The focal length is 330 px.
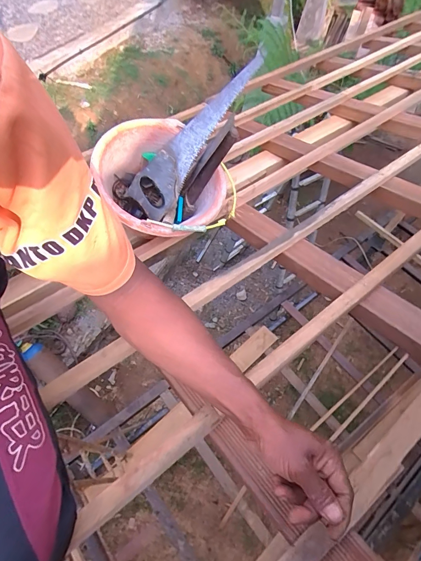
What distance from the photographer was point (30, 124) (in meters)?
0.21

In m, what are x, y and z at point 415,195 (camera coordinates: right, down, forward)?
(0.523, -0.218, 0.838)

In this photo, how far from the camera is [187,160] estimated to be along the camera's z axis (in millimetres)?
757

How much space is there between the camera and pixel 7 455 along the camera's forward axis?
0.35 metres

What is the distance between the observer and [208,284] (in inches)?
26.55

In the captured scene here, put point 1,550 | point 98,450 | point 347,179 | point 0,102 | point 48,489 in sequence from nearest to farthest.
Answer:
point 0,102, point 1,550, point 48,489, point 347,179, point 98,450

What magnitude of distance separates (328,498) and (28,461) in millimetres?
329

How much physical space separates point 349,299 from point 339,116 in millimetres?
937

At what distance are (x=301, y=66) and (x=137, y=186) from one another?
1.06 metres

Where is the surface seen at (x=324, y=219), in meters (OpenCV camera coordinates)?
(0.277, -0.147, 0.796)

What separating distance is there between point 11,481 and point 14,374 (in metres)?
0.12

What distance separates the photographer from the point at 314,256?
2.416ft

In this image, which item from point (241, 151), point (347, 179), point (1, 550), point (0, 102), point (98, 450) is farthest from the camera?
point (98, 450)

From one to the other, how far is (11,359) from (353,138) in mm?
1079

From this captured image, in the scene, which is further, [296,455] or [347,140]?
[347,140]

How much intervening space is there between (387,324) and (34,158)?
0.62 metres

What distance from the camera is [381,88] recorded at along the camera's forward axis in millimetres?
1403

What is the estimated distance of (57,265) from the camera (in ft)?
1.01

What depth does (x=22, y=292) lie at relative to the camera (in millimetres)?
822

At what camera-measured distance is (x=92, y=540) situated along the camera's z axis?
103.7 cm

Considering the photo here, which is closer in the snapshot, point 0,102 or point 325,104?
point 0,102

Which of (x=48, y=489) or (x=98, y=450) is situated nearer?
(x=48, y=489)

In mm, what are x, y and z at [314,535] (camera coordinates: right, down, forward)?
(123, 301, 387)
